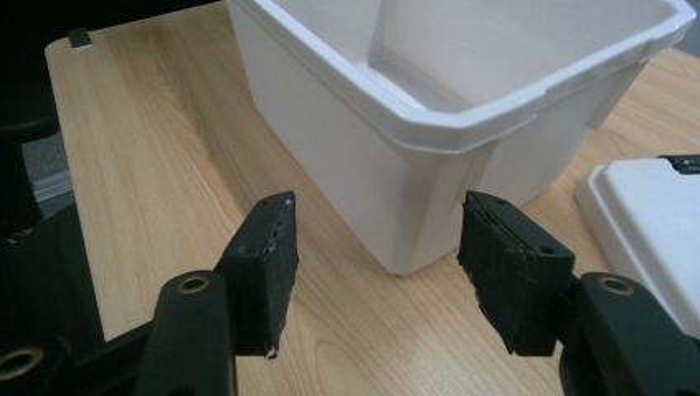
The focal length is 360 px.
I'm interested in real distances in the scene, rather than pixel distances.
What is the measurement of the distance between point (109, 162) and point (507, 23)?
32.4 centimetres

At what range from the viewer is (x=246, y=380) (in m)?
0.187

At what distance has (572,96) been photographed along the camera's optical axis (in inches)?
6.31

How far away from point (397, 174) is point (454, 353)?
0.112 meters

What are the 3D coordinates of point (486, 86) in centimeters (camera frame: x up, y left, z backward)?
(9.1, -11.2, -29.4)

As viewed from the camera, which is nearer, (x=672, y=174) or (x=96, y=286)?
(x=96, y=286)

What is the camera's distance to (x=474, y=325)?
20.5 cm

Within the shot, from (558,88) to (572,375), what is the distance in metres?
0.109

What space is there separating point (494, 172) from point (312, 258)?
0.123 metres

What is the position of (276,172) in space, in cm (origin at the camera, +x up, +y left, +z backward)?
(2.0, 5.7, -28.1)

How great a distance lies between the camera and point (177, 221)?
251 millimetres

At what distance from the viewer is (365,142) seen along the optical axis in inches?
6.37

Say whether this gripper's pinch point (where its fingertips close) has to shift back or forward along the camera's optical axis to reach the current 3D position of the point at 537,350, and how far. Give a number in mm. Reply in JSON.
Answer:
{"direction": "back", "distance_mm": 38}

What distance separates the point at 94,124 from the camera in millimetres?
319

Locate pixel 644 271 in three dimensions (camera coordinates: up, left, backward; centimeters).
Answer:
(-4.3, -17.1, -20.7)

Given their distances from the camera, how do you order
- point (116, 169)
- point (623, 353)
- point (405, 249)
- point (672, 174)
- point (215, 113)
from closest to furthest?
point (623, 353) < point (405, 249) < point (672, 174) < point (116, 169) < point (215, 113)

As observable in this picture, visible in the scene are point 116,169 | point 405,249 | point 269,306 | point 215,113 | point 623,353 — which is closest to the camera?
point 623,353

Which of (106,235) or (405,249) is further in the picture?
(106,235)

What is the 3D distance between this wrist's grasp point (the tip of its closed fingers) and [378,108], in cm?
3.9

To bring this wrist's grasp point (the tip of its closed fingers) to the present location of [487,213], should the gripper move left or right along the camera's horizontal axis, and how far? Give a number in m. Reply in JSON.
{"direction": "right", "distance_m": 0.025}

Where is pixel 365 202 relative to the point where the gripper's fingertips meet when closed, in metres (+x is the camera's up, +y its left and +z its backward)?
(0.004, 0.000, -0.084)

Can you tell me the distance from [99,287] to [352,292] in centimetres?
15.6

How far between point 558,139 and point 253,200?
20.0 centimetres

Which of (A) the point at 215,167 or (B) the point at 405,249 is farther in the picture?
(A) the point at 215,167

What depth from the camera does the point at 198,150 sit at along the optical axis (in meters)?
0.297

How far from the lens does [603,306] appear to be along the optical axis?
0.060 meters

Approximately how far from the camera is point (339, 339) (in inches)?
7.91
